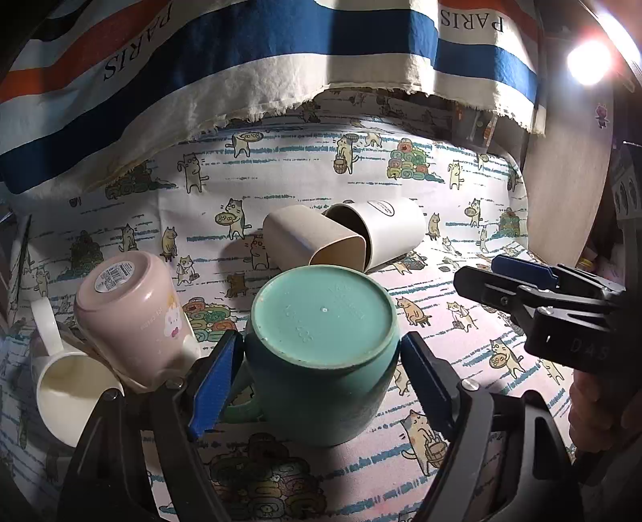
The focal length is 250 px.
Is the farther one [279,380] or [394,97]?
[394,97]

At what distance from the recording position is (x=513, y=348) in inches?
7.27

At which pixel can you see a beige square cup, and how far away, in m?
(313, 243), 0.210 m

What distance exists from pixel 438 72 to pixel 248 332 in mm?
429

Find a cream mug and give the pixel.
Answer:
(68, 386)

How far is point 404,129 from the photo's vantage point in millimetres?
363

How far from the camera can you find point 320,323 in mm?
109

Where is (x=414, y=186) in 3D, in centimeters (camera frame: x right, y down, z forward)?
(14.0, -12.2, 33.5)

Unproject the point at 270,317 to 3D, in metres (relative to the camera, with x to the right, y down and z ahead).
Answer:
(-0.023, 0.022, 0.110)

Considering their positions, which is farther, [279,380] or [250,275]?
[250,275]

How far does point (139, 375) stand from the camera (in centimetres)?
12.2

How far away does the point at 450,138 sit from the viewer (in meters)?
0.371

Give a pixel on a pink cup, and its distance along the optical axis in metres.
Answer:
[133, 321], 0.107 metres

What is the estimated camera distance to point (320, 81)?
0.642 feet

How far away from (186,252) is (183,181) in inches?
3.56

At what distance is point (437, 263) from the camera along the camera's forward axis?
30.8 centimetres

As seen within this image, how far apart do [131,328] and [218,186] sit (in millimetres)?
212

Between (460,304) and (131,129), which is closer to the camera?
(131,129)

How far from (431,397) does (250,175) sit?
28.4cm

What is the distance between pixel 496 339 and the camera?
0.648 ft

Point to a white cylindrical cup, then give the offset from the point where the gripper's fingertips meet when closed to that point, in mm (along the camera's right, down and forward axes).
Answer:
(381, 229), offset (62, -74, 111)

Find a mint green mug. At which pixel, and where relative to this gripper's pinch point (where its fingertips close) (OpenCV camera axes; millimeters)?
[321,345], offset (1, -3, -32)
